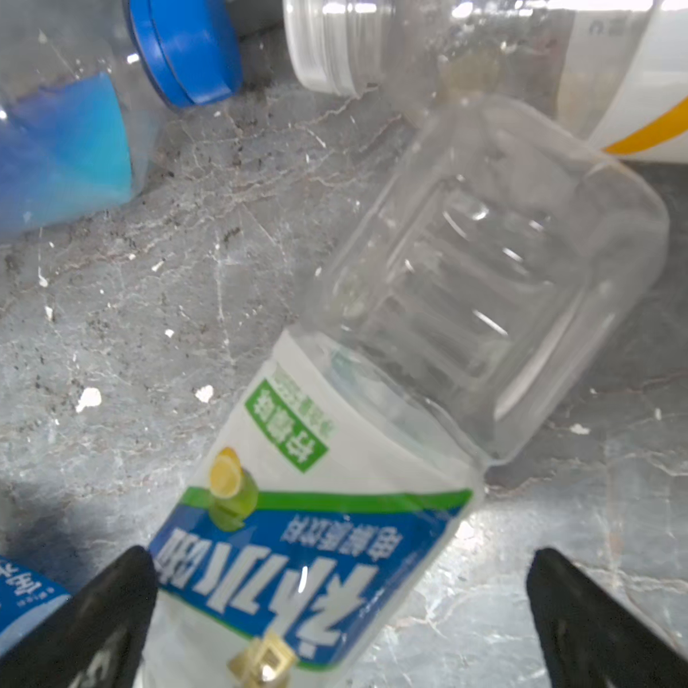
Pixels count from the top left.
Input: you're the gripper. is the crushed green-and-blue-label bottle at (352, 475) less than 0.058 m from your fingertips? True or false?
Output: true
